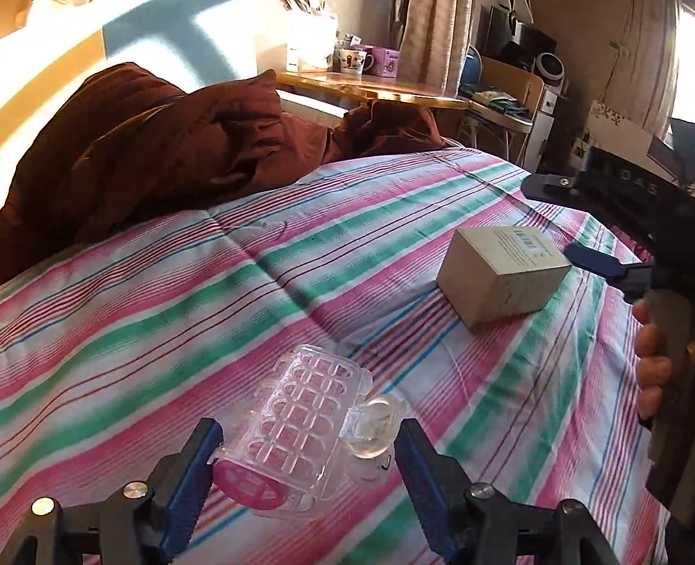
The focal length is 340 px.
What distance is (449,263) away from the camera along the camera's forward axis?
0.239 m

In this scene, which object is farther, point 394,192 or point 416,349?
point 394,192

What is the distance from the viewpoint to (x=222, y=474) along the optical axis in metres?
0.081

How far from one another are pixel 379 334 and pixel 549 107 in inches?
89.19

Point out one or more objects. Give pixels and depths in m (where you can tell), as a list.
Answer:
- carton [501,276]: 0.199 m
- brown quilt [139,153]: 0.209 m
- clear plastic clip case [301,446]
- striped bedspread [106,334]: 0.172 m

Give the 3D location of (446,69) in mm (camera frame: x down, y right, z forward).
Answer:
(-990, 478, 1281)

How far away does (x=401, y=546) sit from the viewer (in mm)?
115

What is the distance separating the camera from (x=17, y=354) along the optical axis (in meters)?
0.143

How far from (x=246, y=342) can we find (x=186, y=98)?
196mm

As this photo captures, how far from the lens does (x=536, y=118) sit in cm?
164.3

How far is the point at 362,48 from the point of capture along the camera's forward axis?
106.4cm

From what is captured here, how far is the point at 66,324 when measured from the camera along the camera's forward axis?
17.2 cm

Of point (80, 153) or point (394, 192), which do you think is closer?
point (80, 153)

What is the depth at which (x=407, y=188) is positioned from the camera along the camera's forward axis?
0.381 meters

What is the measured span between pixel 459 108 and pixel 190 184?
103.2 centimetres

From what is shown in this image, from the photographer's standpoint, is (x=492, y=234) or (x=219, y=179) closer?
(x=492, y=234)

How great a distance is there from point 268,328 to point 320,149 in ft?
0.856

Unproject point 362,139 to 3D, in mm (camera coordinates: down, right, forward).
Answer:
(-220, 27, 483)
